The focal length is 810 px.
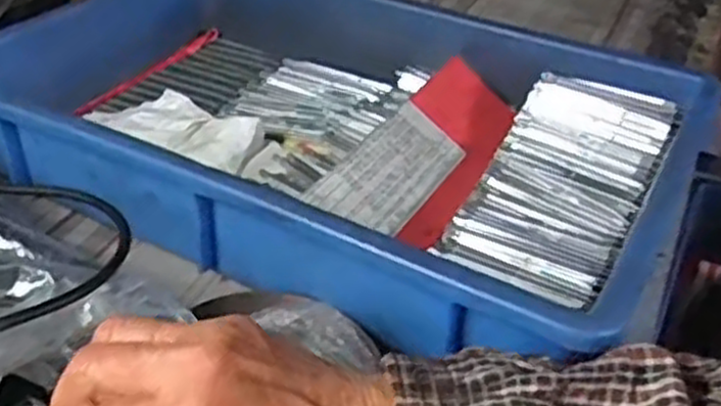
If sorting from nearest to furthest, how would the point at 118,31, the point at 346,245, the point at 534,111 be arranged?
the point at 346,245, the point at 534,111, the point at 118,31

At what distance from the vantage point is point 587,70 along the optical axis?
57.8 centimetres

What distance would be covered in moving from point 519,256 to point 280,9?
333 millimetres

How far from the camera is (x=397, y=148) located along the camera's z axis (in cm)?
52.0

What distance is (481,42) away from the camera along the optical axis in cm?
60.7

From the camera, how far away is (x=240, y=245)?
0.44m

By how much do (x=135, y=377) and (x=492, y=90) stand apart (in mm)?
417

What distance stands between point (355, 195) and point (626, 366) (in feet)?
0.70

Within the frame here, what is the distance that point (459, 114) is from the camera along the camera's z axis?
578 mm

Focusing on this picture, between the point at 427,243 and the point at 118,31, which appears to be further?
the point at 118,31

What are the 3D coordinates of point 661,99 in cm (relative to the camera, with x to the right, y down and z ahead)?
(20.2, -6.9, 56.1)

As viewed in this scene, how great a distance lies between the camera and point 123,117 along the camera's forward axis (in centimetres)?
58.6

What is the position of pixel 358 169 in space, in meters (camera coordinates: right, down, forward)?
(-0.001, -0.020, 0.493)

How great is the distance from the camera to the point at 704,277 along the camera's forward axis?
73.3 cm

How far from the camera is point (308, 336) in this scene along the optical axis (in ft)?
1.26

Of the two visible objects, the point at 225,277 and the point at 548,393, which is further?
the point at 225,277

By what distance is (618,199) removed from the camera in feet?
1.64

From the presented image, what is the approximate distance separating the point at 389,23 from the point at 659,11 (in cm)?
38.6

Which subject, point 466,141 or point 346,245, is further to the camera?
point 466,141

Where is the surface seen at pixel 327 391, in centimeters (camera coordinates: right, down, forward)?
(-1.2, 6.7, 28.6)

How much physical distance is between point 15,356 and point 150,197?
165mm

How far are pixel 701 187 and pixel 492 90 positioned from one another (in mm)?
227

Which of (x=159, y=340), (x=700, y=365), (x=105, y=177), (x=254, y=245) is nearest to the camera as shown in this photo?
(x=159, y=340)
